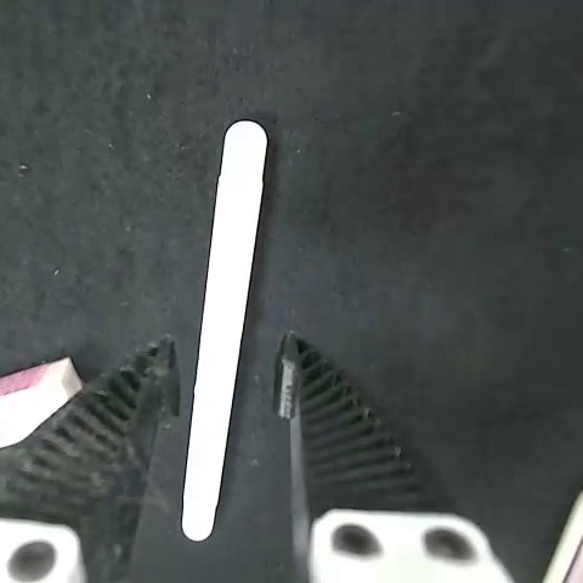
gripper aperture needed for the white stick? 1.3 centimeters.
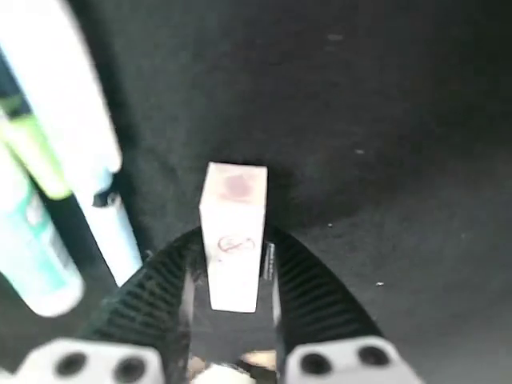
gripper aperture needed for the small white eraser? 1.8 centimeters.
